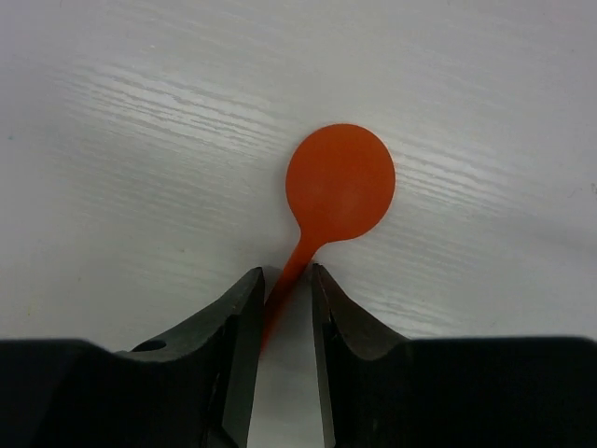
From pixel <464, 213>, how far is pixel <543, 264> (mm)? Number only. 41
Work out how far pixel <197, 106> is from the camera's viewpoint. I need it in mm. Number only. 137
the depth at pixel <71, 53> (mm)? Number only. 133
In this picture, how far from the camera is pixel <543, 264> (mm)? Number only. 150
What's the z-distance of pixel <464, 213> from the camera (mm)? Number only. 145
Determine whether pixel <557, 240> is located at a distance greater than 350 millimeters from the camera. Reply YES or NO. NO
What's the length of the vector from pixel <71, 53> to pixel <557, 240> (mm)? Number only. 201
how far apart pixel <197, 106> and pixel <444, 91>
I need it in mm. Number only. 93
